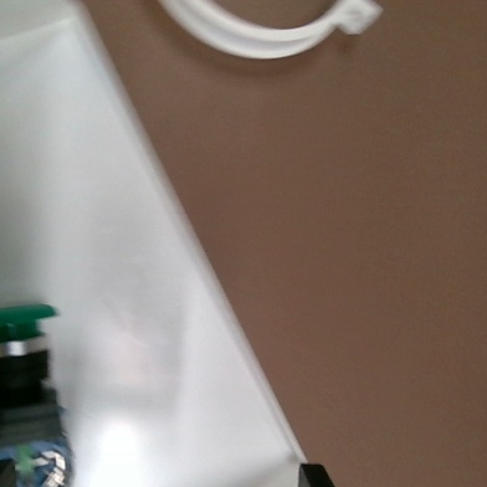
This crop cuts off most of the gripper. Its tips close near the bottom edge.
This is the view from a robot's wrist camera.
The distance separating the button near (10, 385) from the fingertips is 8.8 cm.
